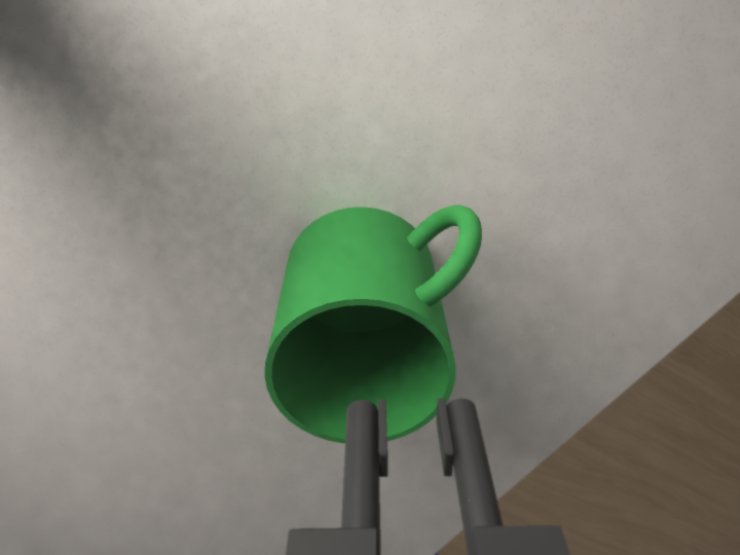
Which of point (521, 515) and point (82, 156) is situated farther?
point (521, 515)

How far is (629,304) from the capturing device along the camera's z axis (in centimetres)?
33.3

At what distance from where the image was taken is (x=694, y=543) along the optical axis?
1878 mm

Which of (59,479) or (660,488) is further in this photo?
(660,488)

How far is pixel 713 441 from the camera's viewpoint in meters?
1.62

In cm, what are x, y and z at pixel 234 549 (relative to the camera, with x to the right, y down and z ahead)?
(-10.9, 22.0, 45.4)

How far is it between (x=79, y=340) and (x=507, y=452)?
0.962ft

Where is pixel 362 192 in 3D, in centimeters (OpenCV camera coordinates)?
(-0.4, -4.4, 29.3)

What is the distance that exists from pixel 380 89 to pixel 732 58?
164mm

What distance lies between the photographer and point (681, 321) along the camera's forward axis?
0.34m

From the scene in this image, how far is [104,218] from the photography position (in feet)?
0.98

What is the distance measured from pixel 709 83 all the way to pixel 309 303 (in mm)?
216

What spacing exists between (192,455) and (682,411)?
1546 millimetres

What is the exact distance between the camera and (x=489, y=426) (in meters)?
0.39

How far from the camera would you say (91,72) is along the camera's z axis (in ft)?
0.85

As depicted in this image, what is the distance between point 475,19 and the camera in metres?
0.25

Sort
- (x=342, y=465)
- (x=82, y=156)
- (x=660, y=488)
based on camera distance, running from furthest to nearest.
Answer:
(x=660, y=488) > (x=342, y=465) > (x=82, y=156)
